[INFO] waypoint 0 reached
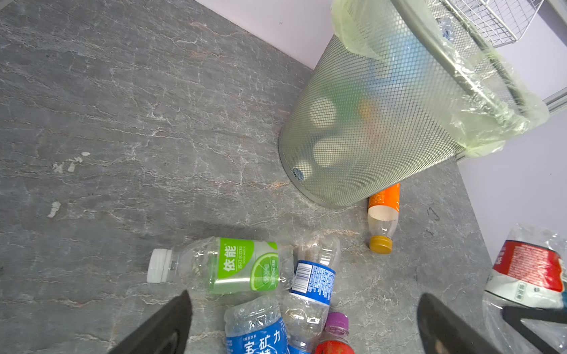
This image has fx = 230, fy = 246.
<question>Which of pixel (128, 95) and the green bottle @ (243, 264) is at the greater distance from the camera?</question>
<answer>Pixel (128, 95).</answer>
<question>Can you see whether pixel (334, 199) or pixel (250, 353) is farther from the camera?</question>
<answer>Pixel (334, 199).</answer>
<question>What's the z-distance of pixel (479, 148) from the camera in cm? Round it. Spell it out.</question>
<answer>Twenty-three centimetres.</answer>
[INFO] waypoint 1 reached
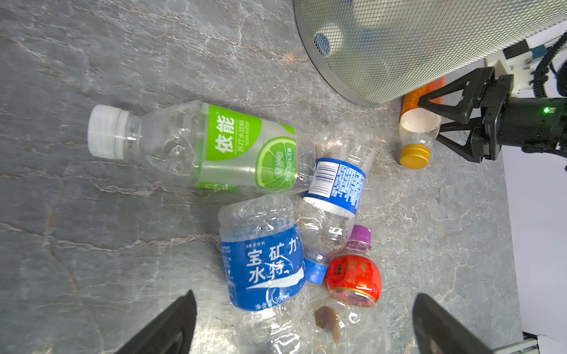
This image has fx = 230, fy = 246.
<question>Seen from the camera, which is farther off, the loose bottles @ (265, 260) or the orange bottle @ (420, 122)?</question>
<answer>The orange bottle.</answer>
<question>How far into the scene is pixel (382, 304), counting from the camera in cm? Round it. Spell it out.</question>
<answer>Twenty-nine centimetres.</answer>
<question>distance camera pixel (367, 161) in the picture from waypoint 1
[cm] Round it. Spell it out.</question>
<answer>Twenty-three centimetres.</answer>
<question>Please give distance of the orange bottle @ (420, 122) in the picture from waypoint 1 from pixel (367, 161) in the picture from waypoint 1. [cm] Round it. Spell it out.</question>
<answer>Seventeen centimetres.</answer>
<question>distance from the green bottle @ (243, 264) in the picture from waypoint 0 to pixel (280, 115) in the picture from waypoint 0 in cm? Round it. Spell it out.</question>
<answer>Thirty-one centimetres.</answer>
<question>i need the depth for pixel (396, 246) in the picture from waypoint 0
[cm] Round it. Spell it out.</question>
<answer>Forty-seven centimetres.</answer>
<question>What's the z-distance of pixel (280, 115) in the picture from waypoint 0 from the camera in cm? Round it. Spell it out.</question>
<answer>Forty-eight centimetres.</answer>
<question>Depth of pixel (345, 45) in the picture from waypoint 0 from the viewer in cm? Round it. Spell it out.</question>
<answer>Twenty-five centimetres.</answer>
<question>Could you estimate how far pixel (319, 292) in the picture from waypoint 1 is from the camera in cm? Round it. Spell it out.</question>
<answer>Twenty-five centimetres.</answer>
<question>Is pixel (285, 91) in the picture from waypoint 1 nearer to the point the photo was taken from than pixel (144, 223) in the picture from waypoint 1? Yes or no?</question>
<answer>No.</answer>
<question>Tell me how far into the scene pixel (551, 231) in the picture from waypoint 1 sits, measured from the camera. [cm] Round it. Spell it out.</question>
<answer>Fifty-one centimetres.</answer>
